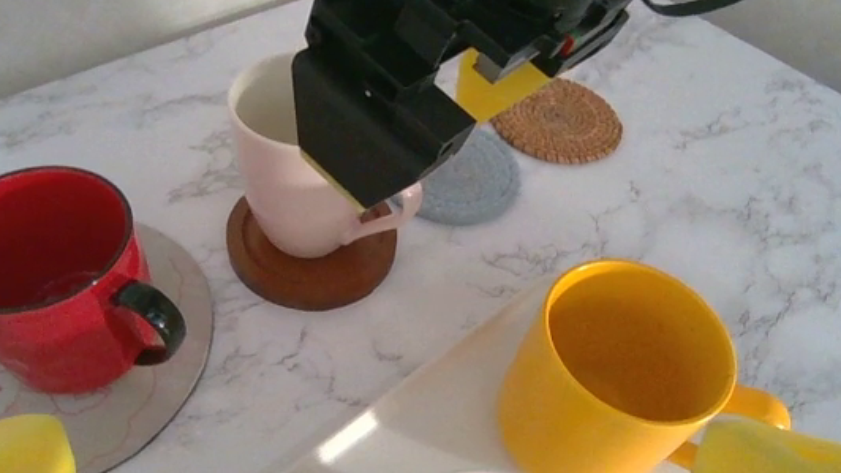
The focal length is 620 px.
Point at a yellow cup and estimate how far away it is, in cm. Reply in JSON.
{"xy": [622, 370], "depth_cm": 32.3}
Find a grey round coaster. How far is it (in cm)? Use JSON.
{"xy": [475, 189], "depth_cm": 43.7}
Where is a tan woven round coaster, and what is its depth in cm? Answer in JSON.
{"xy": [561, 125], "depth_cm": 49.2}
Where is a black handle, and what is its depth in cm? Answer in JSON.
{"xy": [136, 296], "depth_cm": 27.2}
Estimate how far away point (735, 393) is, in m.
0.259
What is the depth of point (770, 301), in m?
0.402
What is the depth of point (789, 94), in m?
0.555
